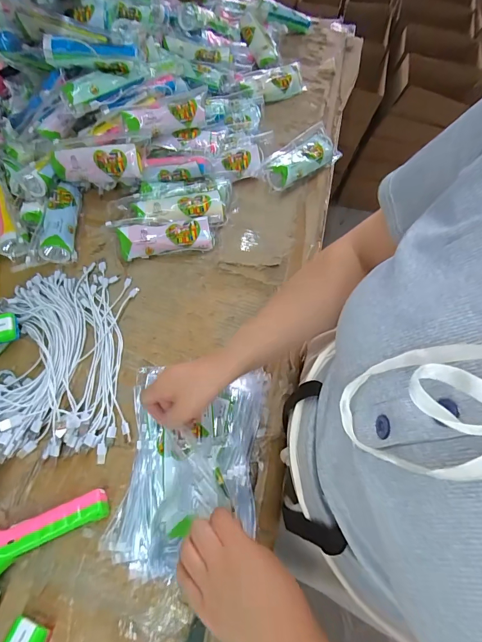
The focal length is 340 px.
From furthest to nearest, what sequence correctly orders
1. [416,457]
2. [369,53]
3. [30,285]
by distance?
1. [369,53]
2. [30,285]
3. [416,457]

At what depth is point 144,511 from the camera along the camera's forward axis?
0.47 metres

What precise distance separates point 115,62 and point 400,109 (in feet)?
3.51

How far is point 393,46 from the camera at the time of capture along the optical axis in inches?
48.96

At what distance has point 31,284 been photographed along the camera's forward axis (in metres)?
0.56

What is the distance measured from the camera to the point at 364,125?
122.9 cm

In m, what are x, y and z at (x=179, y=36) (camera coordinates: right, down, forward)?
(-0.145, -0.675, 0.730)

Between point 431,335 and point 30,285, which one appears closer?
point 431,335

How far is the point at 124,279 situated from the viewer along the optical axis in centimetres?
59.5

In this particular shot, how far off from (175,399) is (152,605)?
25.8cm

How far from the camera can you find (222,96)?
0.73 meters

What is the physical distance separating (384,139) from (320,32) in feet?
1.75

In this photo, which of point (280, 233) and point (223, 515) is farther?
point (280, 233)

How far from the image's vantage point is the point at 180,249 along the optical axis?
2.037 feet

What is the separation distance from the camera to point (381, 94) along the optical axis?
1.13 m

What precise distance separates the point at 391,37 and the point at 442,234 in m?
1.55

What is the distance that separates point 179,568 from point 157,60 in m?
0.85

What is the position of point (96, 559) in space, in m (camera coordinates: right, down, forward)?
(-0.186, 0.299, 0.457)

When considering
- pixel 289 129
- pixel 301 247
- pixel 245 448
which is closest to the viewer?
pixel 245 448

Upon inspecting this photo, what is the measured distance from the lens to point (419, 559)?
0.614 feet

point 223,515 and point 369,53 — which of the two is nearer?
point 223,515

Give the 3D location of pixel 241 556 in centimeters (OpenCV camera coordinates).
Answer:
(-0.3, 20.3, 32.9)

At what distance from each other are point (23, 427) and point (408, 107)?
4.857 feet
